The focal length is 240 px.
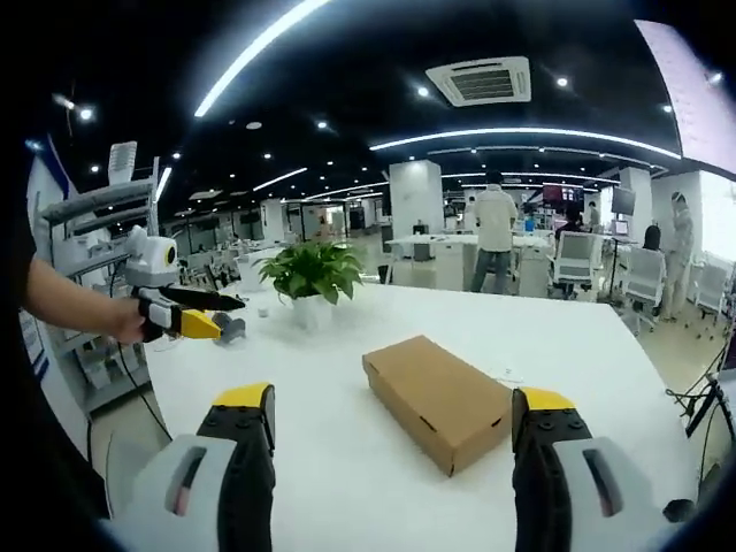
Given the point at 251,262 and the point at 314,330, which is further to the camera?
the point at 251,262

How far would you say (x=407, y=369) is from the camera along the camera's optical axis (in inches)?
17.18

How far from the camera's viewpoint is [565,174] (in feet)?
15.461

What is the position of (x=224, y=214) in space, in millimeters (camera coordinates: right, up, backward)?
(-4658, 1914, -5671)

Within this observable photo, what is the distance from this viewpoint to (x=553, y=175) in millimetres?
4878

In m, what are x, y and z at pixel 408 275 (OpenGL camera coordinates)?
(0.416, 0.099, -4.479)

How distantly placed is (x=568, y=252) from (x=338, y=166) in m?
5.067

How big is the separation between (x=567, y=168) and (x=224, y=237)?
9755 mm

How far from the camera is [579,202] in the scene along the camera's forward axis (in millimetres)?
2403

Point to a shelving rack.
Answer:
(98, 230)

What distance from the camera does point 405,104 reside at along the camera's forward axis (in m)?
2.618

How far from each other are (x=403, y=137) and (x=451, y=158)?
84.96 inches

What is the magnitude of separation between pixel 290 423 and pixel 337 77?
2.917 m

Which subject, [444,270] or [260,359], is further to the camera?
[444,270]

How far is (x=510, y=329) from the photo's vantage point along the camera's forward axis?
72.7 centimetres

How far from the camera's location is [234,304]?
1.017 ft

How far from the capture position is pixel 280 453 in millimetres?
325

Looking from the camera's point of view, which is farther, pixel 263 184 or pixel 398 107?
pixel 263 184
